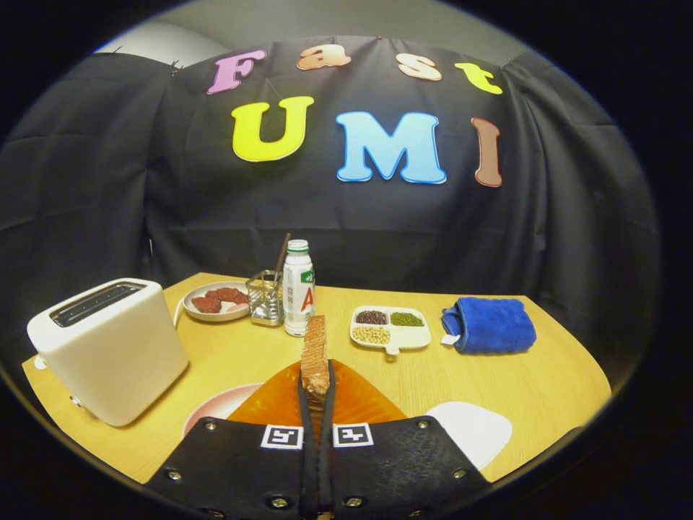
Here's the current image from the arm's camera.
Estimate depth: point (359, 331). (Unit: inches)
15.7 in
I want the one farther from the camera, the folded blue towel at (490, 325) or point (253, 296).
Point (253, 296)
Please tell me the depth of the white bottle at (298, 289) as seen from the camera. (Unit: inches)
14.8 in
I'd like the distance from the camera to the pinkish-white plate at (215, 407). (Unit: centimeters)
18.6 cm
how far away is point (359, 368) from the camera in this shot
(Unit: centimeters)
31.9 cm
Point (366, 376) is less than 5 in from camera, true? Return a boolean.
False
